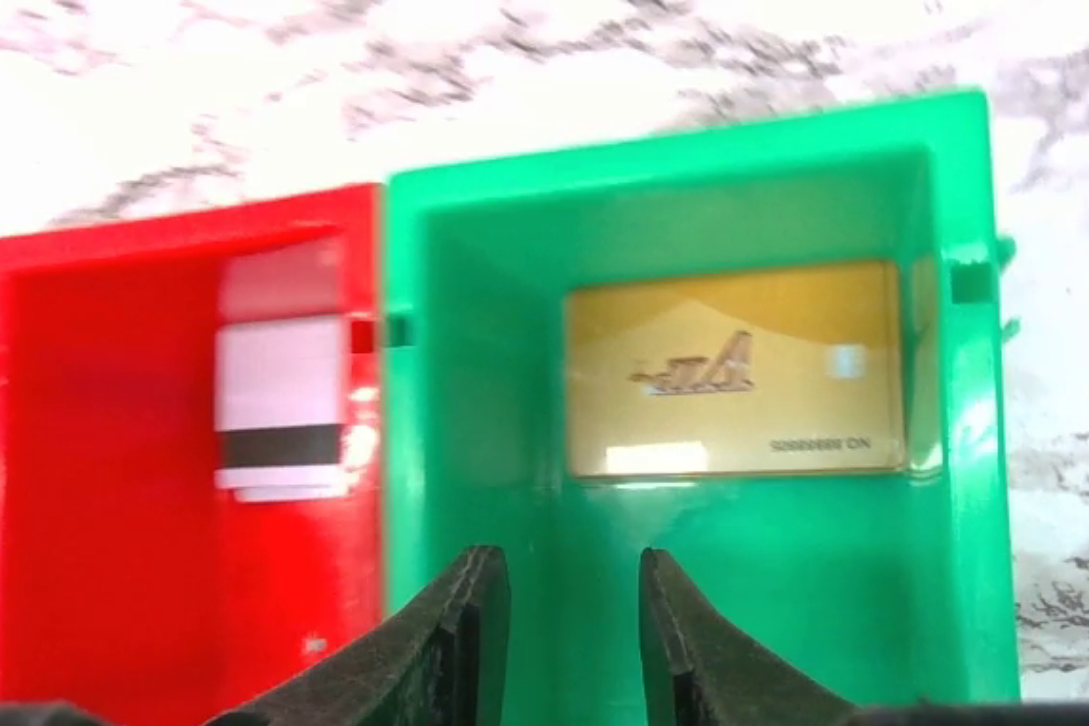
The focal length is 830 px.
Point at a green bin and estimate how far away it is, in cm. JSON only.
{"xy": [844, 552], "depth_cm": 21.7}
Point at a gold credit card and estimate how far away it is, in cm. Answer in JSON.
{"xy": [732, 369], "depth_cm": 22.0}
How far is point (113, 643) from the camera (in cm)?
23.4
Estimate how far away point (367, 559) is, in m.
0.17
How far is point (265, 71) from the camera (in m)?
0.28
